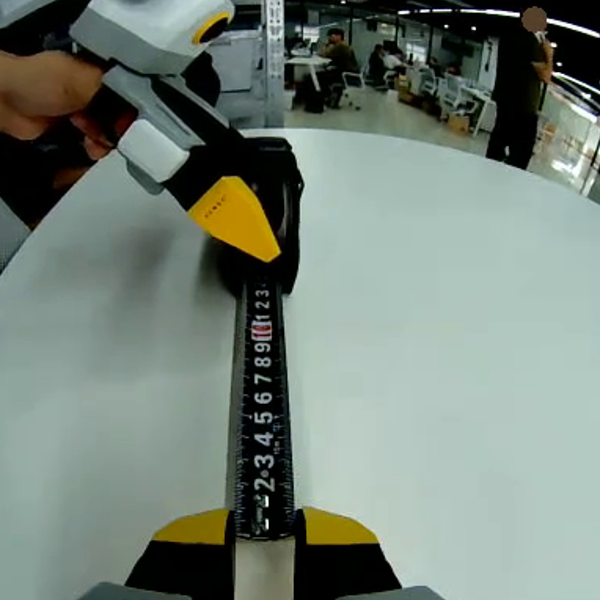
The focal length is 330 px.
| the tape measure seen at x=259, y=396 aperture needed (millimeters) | 23 |
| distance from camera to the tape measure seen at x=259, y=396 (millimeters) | 139 |
